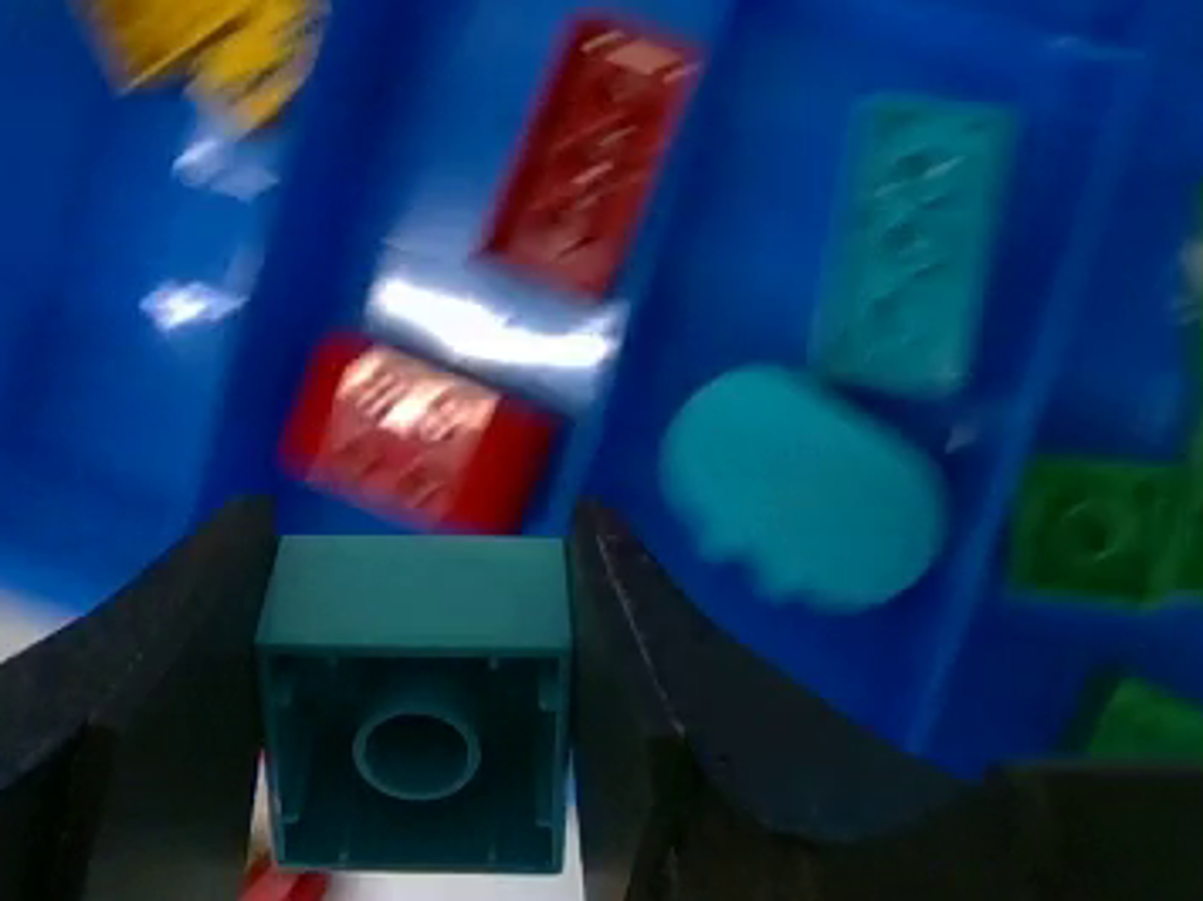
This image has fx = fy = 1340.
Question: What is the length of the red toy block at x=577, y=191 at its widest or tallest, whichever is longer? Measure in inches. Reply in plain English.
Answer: I'd say 2.5 inches.

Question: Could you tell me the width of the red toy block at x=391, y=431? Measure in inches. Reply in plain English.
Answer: Looks like 1.4 inches.

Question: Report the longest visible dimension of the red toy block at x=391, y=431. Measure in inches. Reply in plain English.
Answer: I make the red toy block at x=391, y=431 about 2.2 inches.

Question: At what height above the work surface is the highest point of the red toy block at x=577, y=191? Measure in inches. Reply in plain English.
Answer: It reaches 1.2 inches.

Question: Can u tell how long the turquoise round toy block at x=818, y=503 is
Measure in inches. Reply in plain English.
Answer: I'd guess 2.5 inches.

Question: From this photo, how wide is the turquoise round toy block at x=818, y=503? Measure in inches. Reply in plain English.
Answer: 1.7 inches

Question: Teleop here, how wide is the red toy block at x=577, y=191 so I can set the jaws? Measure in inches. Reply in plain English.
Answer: 1.3 inches, roughly.

